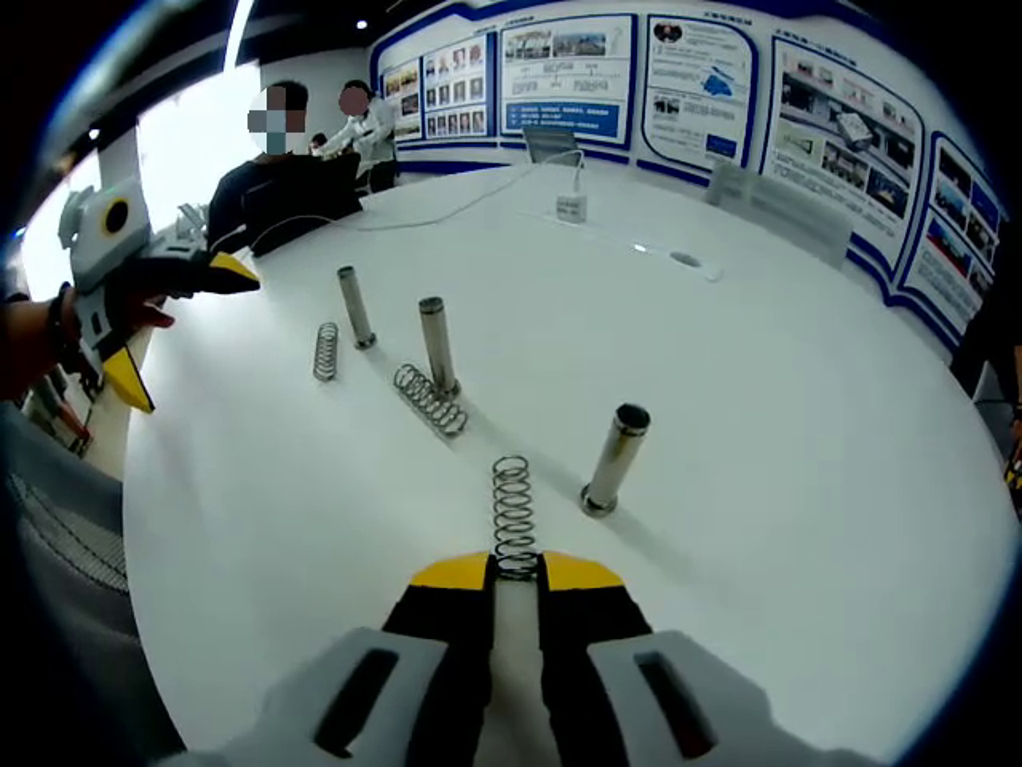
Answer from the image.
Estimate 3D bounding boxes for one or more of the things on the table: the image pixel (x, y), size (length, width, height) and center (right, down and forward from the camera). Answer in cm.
1. metal cylindrical pin: [631, 422]; [1.2, 1.1, 5.9]; [3.7, 3.2, 11.7] cm

